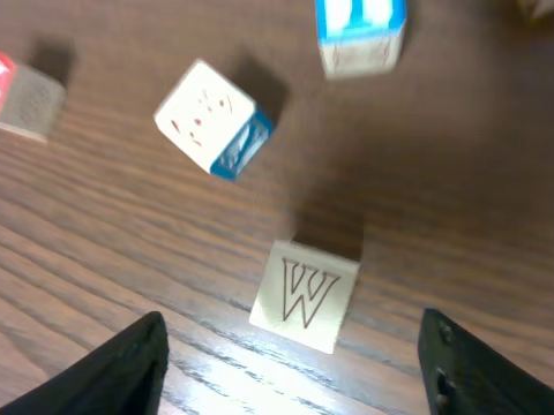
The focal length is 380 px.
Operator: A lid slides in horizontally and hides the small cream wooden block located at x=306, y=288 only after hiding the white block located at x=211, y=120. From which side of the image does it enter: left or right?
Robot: left
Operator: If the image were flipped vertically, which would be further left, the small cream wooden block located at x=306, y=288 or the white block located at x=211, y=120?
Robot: the white block
